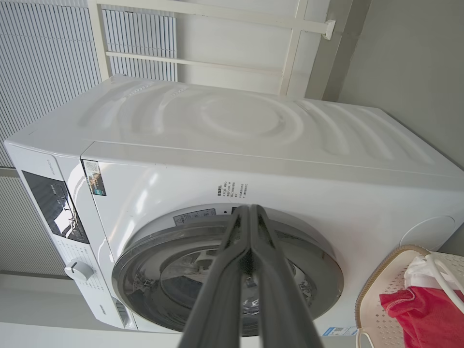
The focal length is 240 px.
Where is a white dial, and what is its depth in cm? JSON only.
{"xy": [78, 269], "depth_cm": 52.4}
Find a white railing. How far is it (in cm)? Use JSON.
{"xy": [295, 23], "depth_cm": 101.7}
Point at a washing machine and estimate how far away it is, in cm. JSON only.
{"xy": [157, 152], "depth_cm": 39.3}
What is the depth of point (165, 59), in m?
1.15
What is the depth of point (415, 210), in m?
0.42
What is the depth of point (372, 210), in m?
0.42
